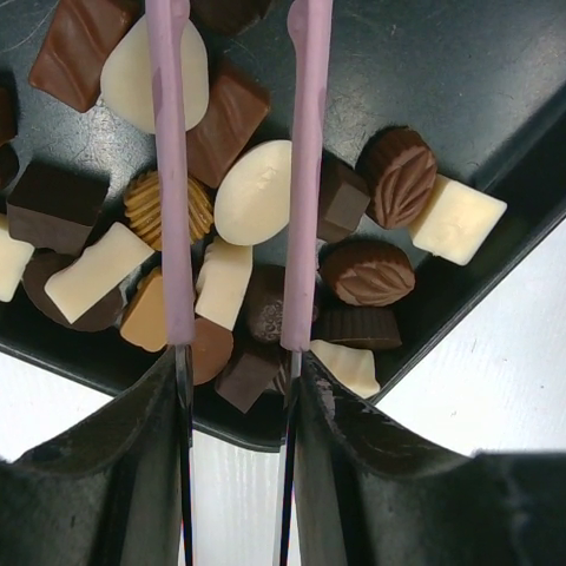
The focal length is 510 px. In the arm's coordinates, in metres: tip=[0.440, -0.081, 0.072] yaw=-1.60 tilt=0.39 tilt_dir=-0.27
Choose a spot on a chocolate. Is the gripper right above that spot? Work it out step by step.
Chocolate: at (90, 24)
Going straight down, the gripper lands at: (230, 291)
Error right in the image ~ -0.036 m
Error up in the image ~ 0.084 m
Image right, in the arm's axes = (cos(yaw), sin(yaw)) = (cos(-1.60), sin(-1.60)) = (-0.029, -1.000)
Image up, in the arm's axes = (-sin(yaw), cos(yaw)) = (1.000, -0.029)
Move = error right * image right + error up * image up = -0.036 * (-0.029, -1.000) + 0.084 * (1.000, -0.029) = (0.085, 0.034) m
Goal = tip + move = (0.440, -0.081) + (0.085, 0.034) = (0.525, -0.047) m
Distance to move = sqrt(0.085**2 + 0.034**2) = 0.092 m
Lined up (within 0.02 m)? 0.092 >= 0.02, so no
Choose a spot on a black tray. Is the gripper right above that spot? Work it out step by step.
Black tray: at (534, 85)
Going straight down, the gripper lands at: (230, 291)
Error right in the image ~ 0.110 m
Error up in the image ~ 0.063 m
Image right, in the arm's axes = (cos(yaw), sin(yaw)) = (cos(-1.60), sin(-1.60)) = (-0.029, -1.000)
Image up, in the arm's axes = (-sin(yaw), cos(yaw)) = (1.000, -0.029)
Move = error right * image right + error up * image up = 0.110 * (-0.029, -1.000) + 0.063 * (1.000, -0.029) = (0.060, -0.112) m
Goal = tip + move = (0.440, -0.081) + (0.060, -0.112) = (0.500, -0.193) m
Distance to move = sqrt(0.060**2 + (-0.112)**2) = 0.127 m
Lined up (within 0.02 m)? 0.127 >= 0.02, so no
